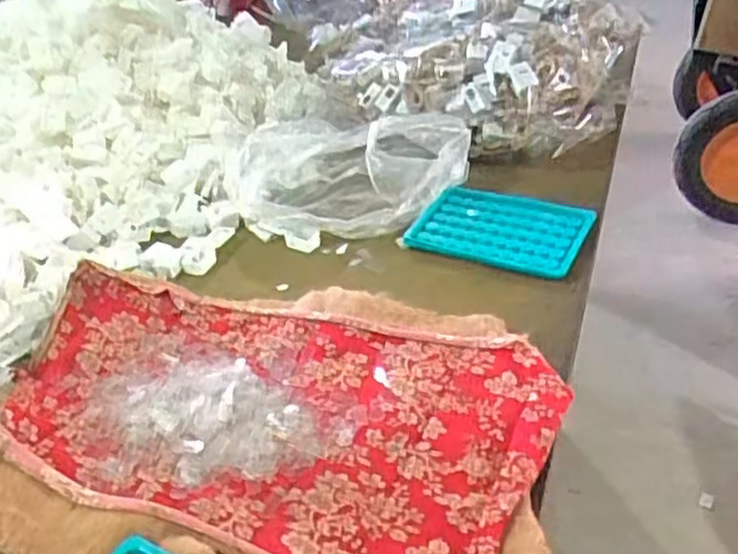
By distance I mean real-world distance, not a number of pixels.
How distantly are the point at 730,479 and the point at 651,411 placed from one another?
168 millimetres

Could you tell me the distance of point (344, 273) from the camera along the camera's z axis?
0.574 metres

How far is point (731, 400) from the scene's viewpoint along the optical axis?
1320 mm

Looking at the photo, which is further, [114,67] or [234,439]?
[114,67]

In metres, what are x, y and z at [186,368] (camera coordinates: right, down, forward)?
(-0.118, 0.059, 0.472)

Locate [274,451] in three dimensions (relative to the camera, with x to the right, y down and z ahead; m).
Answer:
(-0.053, 0.098, 0.412)

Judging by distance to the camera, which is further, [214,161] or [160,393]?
[214,161]

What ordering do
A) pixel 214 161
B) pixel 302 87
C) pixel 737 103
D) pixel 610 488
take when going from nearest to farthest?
pixel 214 161
pixel 302 87
pixel 610 488
pixel 737 103

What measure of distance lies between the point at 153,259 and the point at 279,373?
185mm

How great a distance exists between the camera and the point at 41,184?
0.619 meters

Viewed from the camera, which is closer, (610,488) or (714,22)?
(610,488)

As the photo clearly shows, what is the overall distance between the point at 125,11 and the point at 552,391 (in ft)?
1.878

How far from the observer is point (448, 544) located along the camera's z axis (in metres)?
0.356

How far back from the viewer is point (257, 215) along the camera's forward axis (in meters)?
0.603

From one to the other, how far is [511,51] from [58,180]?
0.409 meters

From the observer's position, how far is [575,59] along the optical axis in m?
0.657

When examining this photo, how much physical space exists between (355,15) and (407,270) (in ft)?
1.713

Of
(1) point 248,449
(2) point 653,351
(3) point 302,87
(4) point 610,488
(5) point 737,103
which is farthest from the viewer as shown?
(5) point 737,103

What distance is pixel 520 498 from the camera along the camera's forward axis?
0.371m

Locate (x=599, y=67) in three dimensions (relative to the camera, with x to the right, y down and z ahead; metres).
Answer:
(0.222, -0.202, 0.703)

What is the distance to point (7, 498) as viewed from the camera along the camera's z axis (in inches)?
14.99

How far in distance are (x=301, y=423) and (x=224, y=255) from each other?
0.214m

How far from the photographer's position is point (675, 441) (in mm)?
1252
